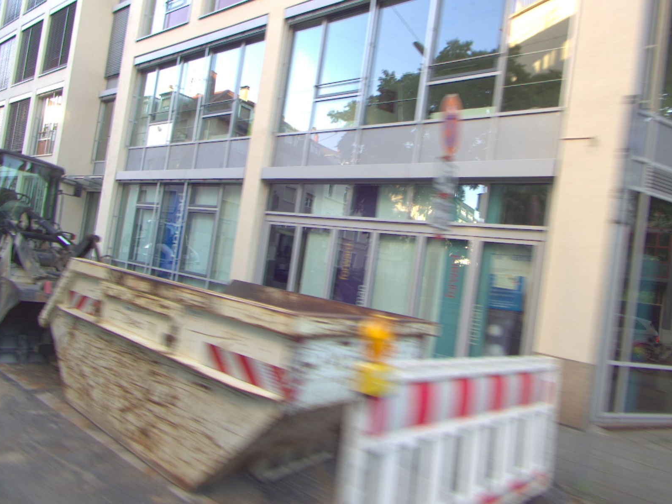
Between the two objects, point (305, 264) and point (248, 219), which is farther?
point (248, 219)

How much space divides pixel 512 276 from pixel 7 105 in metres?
22.6

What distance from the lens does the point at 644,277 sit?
18.7 ft

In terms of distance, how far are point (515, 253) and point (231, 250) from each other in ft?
20.7

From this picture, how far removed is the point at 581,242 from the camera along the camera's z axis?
5225 mm

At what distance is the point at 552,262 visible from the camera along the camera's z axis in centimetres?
539

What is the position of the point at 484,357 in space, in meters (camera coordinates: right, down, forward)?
(2.24, 1.52, 6.11)

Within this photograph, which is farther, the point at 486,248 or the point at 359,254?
the point at 359,254

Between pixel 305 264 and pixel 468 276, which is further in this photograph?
pixel 305 264

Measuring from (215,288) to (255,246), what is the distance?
5.99 ft

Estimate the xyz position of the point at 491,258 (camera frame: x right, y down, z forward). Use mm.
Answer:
(2369, 96, 6228)

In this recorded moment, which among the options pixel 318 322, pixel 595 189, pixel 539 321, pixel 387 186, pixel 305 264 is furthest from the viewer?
pixel 305 264

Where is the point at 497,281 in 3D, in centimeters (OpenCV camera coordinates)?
(241, 43, 611)

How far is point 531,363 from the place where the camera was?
5.53 meters

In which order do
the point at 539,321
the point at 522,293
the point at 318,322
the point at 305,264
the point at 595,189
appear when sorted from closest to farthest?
the point at 318,322, the point at 595,189, the point at 539,321, the point at 522,293, the point at 305,264

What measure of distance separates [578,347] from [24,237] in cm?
822

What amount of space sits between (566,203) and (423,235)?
7.05 ft

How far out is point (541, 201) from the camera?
22.4ft

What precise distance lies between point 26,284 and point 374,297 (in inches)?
212

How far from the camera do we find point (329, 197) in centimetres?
823

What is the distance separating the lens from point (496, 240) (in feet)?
19.9

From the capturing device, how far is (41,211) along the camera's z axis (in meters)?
7.94

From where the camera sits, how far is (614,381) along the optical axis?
5.35m
